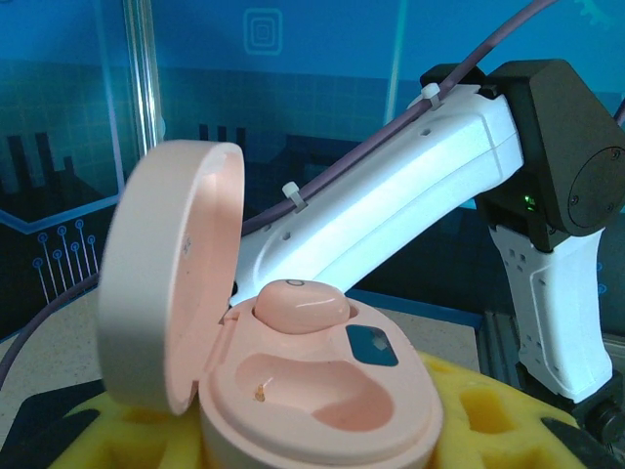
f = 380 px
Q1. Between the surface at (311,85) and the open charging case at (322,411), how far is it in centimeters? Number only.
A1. 69.3

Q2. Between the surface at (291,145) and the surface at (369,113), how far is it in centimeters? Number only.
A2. 16.2

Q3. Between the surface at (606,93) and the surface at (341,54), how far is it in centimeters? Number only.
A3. 41.3

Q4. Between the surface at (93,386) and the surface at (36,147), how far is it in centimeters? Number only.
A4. 55.2

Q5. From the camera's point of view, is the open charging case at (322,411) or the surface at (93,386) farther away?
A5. surface at (93,386)

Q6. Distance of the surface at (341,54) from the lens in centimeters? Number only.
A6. 65.7

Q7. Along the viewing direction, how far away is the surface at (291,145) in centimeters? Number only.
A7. 74.0

